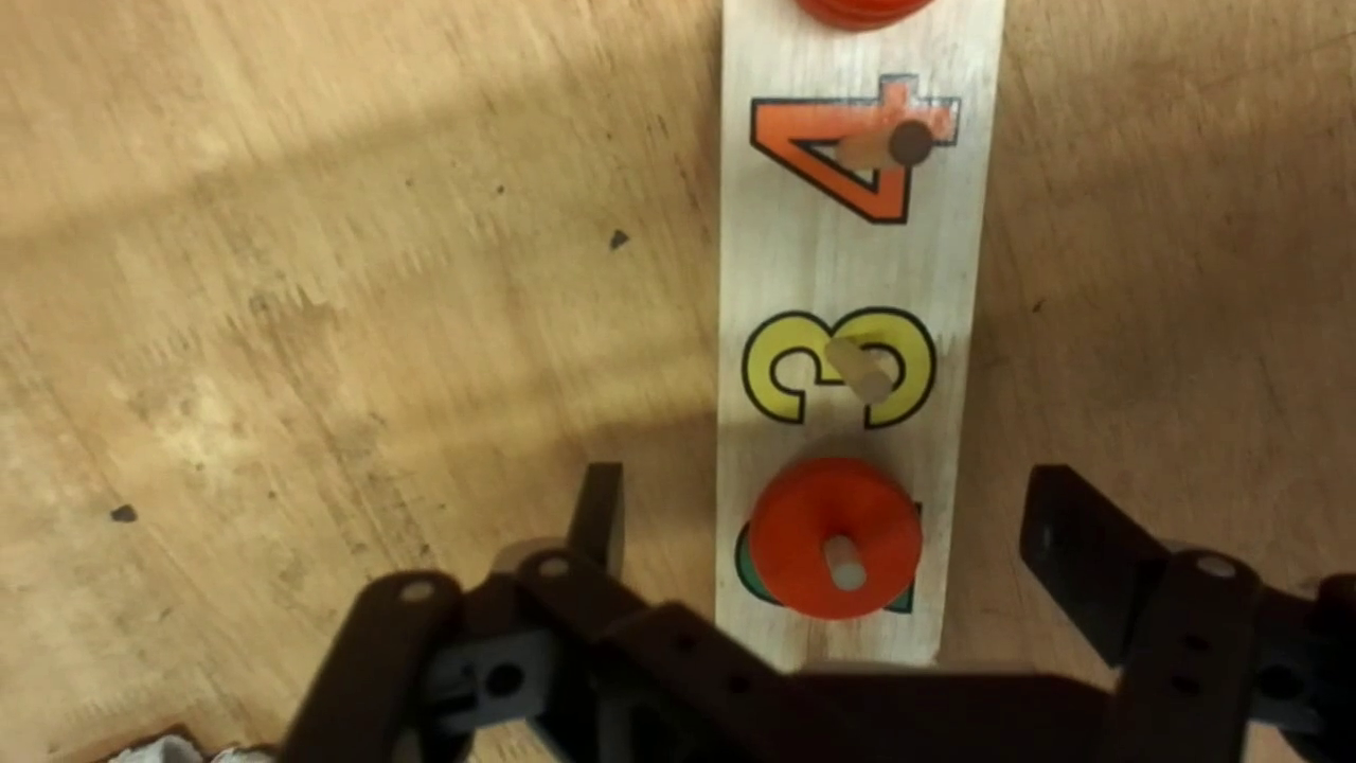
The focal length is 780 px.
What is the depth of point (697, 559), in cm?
19.3
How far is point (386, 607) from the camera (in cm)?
10.3
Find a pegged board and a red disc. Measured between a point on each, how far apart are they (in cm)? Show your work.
Pegged board: pixel (850, 245), depth ≈ 16.9 cm
Red disc: pixel (831, 499), depth ≈ 16.6 cm
Gap in the image plane ≈ 5.5 cm
Depth gap = 16.9 - 16.6 = 0.3 cm
Distance = sqrt(gap in the image plane^2 + depth gap^2) = sqrt(5.5^2 + 0.3^2) = 5.5 cm
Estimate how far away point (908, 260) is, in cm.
16.9
